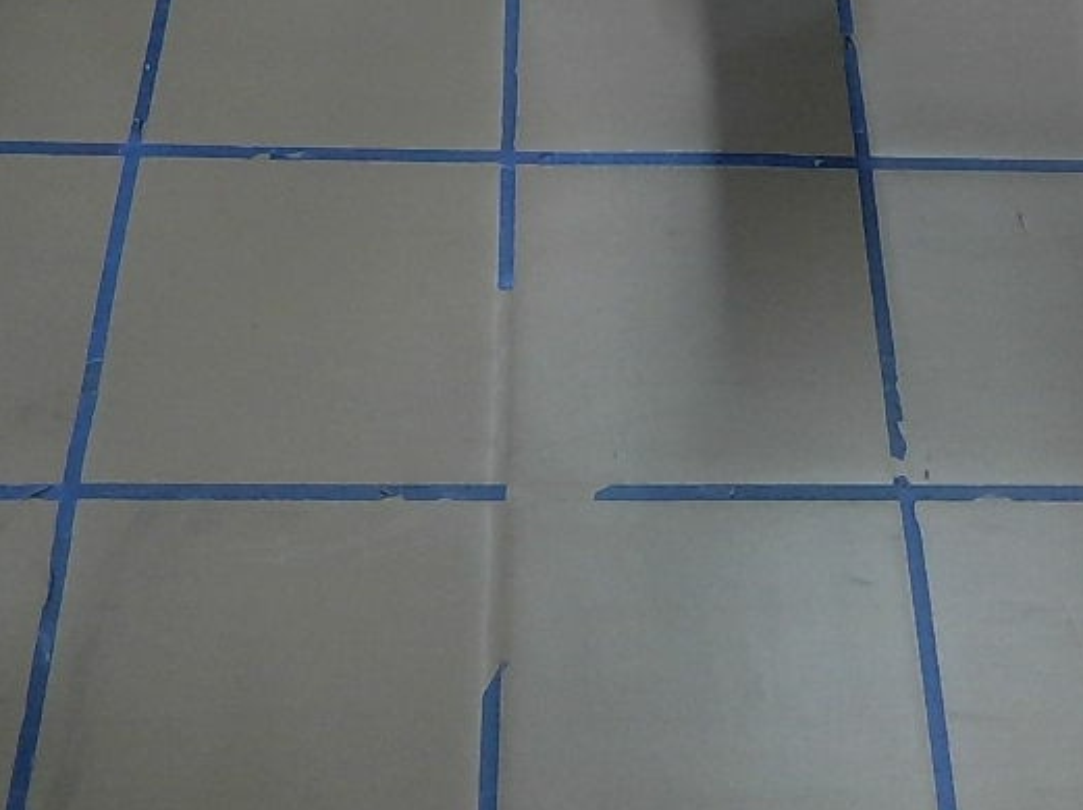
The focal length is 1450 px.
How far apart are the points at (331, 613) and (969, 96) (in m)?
0.553
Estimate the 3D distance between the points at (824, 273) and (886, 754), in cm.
30.3
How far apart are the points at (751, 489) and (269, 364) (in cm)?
30.4
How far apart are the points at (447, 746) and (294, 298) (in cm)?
29.6
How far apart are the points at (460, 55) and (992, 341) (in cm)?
40.8
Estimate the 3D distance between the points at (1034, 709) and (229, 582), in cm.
45.6
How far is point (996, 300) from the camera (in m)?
0.936
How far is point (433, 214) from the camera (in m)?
0.946
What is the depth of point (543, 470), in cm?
85.9
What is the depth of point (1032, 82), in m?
1.027
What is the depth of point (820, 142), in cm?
98.7
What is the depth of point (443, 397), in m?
0.879
